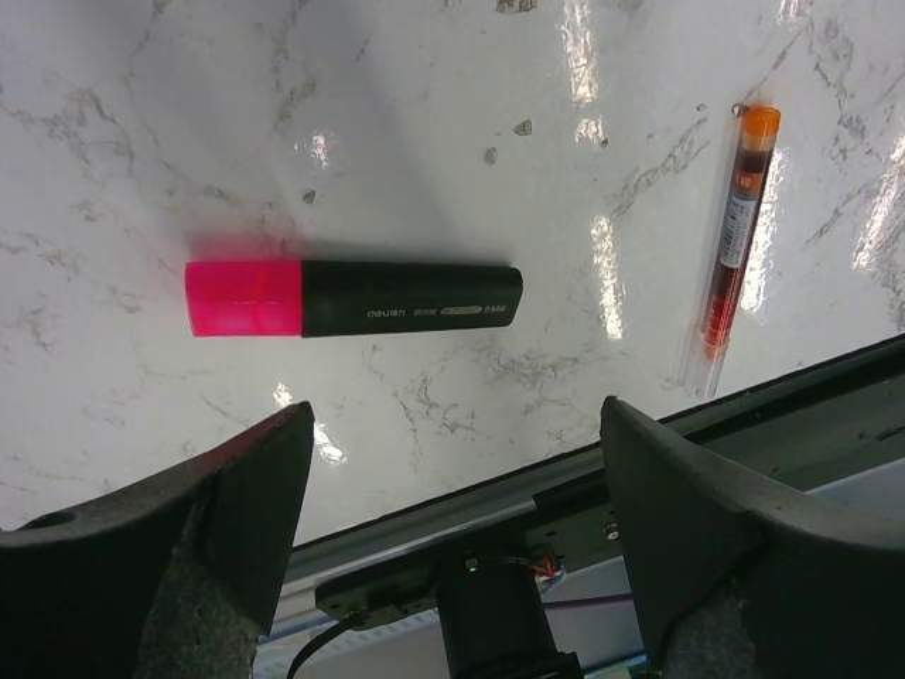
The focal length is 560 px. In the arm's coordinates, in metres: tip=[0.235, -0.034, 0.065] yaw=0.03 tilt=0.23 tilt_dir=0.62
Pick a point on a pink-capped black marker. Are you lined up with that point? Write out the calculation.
Pink-capped black marker: pixel (236, 297)
Going straight down, the gripper lands at: (429, 307)
Offset right in the picture: about -0.057 m
Offset up in the picture: about 0.015 m
Picture right, in the arm's axes = (cos(yaw), sin(yaw)) = (cos(0.03), sin(0.03)) = (1.000, 0.030)
Picture up, in the arm's axes = (-sin(yaw), cos(yaw)) = (-0.030, 1.000)
Move = offset right * picture right + offset up * picture up = -0.057 * (1.000, 0.030) + 0.015 * (-0.030, 1.000) = (-0.057, 0.013) m
Goal = tip + move = (0.235, -0.034) + (-0.057, 0.013) = (0.178, -0.021) m
Length of the move = sqrt((-0.057)^2 + 0.013^2) = 0.058 m
Lined up (within 0.02 m)? 0.058 >= 0.02, so no
